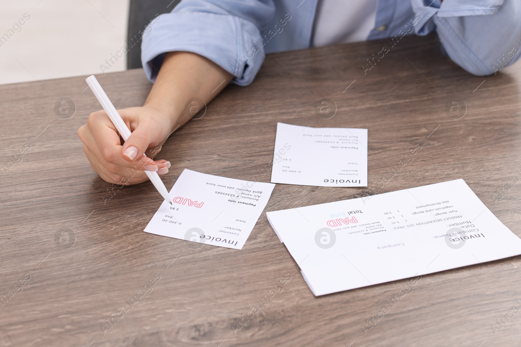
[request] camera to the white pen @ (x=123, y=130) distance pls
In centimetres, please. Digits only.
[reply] 53.0
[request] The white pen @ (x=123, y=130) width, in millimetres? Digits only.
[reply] 10
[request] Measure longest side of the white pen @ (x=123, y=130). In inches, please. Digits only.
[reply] 5.9
